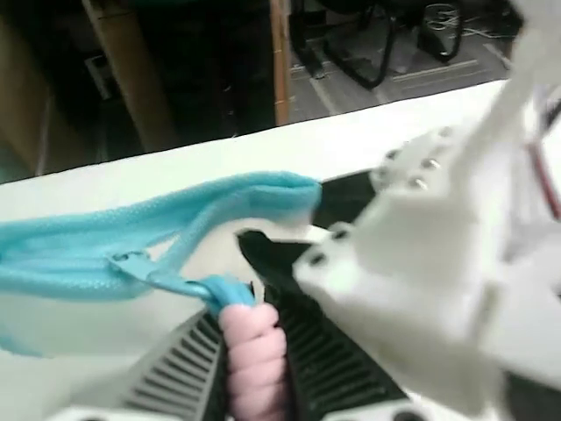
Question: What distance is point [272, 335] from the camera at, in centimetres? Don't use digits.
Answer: ten centimetres

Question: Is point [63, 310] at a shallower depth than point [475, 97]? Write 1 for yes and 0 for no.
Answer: 1

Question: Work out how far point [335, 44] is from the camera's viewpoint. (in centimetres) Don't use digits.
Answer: two hundred eight centimetres

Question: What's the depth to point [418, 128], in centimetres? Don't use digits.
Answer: fifty-three centimetres

